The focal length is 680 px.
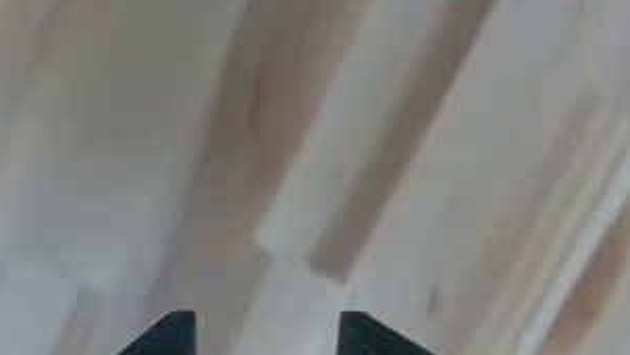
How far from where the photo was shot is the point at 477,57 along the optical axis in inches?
11.16

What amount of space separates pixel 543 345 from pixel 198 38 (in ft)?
0.644

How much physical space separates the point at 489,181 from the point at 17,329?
209 mm

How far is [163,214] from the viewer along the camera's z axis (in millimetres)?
274

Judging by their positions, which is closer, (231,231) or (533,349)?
(231,231)

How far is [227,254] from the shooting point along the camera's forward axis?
0.917 feet

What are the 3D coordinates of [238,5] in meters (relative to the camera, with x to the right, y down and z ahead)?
(-0.031, -0.067, 0.268)

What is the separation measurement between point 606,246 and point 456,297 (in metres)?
0.066

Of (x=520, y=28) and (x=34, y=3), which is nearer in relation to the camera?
(x=34, y=3)

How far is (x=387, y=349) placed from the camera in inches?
3.53

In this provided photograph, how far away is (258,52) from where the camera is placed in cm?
27.1

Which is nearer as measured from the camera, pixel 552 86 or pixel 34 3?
pixel 34 3

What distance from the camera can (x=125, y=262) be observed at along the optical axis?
0.274 m

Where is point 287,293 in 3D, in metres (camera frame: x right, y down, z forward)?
(-0.012, 0.050, 0.285)

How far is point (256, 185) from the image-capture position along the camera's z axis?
0.278 m

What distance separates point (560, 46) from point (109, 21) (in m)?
0.179

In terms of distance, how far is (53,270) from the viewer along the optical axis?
27.0cm

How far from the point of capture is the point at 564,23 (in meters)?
0.287

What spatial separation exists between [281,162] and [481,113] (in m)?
0.083

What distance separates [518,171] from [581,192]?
28 mm

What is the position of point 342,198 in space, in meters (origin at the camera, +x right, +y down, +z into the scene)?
(0.010, 0.009, 0.283)
